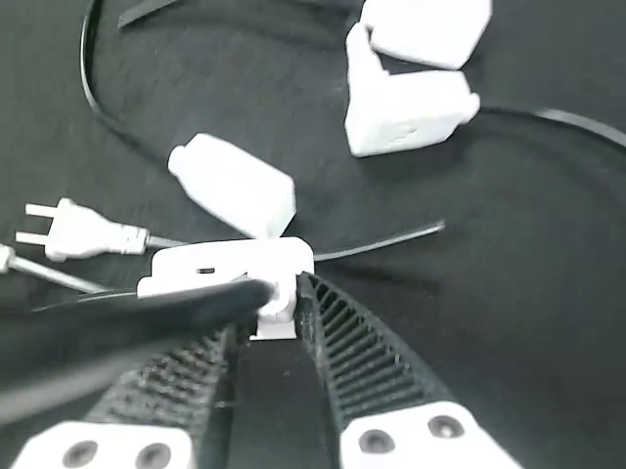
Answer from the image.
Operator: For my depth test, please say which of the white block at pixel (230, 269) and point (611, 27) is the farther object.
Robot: Point (611, 27)
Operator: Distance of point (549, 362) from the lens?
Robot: 17.9cm
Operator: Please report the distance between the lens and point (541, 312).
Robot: 18.5cm
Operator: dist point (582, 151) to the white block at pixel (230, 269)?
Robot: 17.5cm
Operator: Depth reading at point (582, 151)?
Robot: 20.8cm
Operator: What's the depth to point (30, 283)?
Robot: 18.8cm
